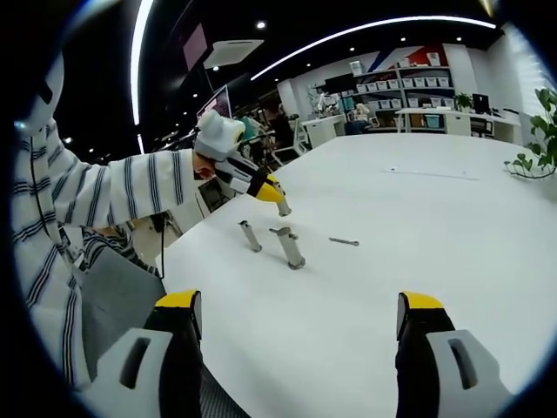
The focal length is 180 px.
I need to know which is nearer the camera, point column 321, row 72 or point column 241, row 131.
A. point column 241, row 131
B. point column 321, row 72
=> A.
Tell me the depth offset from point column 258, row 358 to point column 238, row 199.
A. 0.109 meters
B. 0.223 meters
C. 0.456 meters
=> C.
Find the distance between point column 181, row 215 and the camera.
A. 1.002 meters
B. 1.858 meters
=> B.
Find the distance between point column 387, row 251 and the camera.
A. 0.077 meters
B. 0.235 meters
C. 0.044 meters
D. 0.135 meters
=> B.
